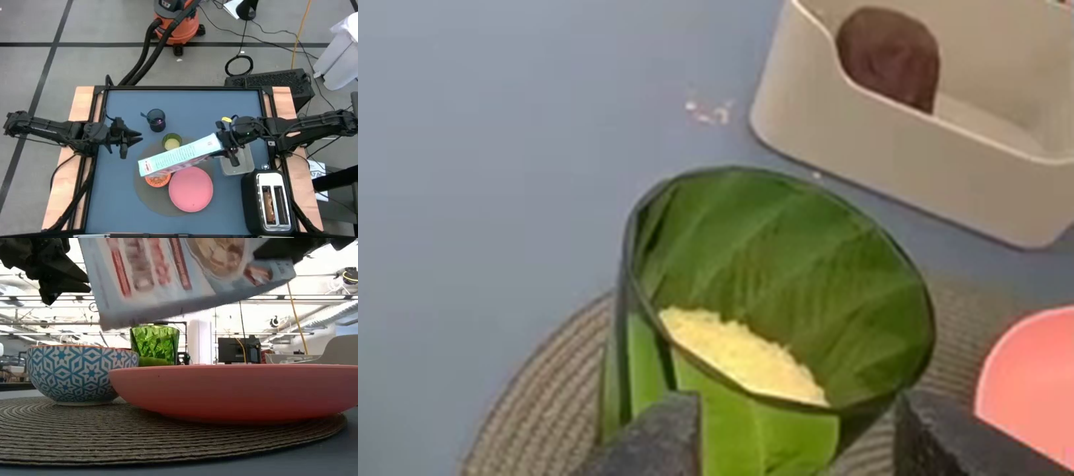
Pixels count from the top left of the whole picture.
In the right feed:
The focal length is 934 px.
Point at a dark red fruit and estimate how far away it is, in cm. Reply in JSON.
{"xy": [885, 56], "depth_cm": 48.2}
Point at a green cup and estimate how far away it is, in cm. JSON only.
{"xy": [753, 345], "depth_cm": 31.4}
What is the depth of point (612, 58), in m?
0.506
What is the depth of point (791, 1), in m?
0.439
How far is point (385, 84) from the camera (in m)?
0.436
